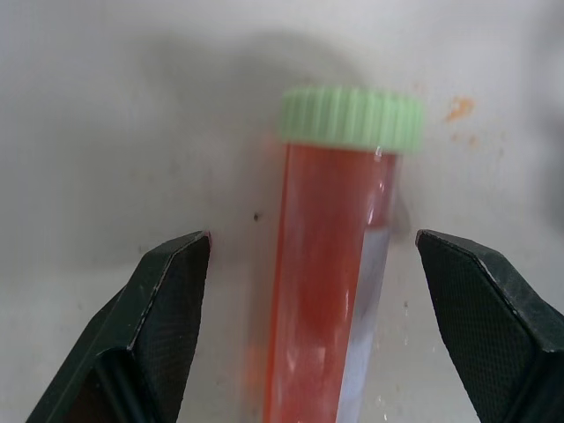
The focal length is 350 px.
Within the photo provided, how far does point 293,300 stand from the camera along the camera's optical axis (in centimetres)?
9.3

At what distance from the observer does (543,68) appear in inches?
4.25

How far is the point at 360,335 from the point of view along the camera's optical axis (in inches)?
3.76

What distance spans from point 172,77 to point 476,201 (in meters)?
0.10

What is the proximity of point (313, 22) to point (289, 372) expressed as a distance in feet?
0.32

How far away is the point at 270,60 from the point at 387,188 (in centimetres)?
4.8

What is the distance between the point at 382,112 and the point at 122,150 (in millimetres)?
73

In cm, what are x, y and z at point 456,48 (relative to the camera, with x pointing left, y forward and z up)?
(-5.2, 10.4, 5.0)

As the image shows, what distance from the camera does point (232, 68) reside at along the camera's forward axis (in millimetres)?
97

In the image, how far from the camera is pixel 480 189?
0.11 metres

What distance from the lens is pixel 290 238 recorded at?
93mm

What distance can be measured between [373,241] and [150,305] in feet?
0.18

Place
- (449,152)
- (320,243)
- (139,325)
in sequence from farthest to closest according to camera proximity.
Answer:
(449,152) → (320,243) → (139,325)

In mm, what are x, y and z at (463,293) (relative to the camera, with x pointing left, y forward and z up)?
(-40, 77, -18)

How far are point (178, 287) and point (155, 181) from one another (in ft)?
0.13

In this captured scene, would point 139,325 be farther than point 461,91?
No

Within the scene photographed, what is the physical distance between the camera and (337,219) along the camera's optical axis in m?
0.09

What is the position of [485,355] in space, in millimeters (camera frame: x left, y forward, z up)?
(-41, 70, -29)

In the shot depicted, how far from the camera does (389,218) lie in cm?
9.4

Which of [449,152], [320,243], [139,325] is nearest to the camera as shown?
[139,325]

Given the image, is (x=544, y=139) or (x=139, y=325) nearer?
(x=139, y=325)

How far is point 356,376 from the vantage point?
101mm

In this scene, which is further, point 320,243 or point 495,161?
point 495,161
